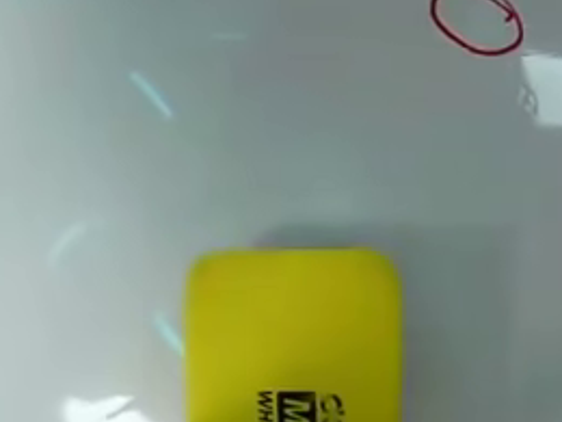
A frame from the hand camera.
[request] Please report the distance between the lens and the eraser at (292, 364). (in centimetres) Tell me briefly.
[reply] Close to 8.7cm.
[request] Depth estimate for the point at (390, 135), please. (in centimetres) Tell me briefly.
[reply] 13.6cm from the camera.
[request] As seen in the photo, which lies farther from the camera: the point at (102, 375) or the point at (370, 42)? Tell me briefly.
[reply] My answer is the point at (370, 42).
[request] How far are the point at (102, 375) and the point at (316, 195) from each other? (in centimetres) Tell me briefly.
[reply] approx 8.4cm
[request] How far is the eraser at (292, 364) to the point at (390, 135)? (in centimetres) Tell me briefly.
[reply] It's about 7.9cm.
